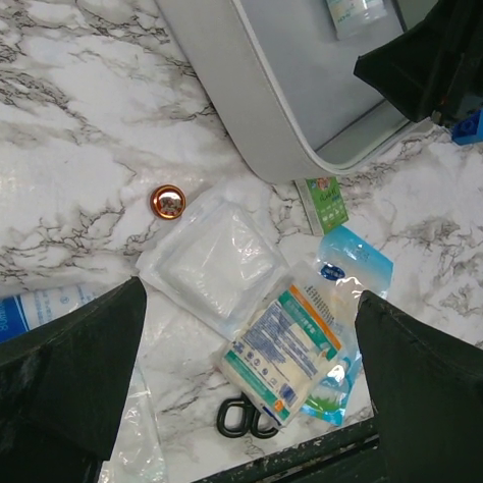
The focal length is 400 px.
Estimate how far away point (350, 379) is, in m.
0.384
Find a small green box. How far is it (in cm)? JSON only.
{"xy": [325, 209], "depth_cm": 36.3}
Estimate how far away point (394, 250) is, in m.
0.441
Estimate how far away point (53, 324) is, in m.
0.104
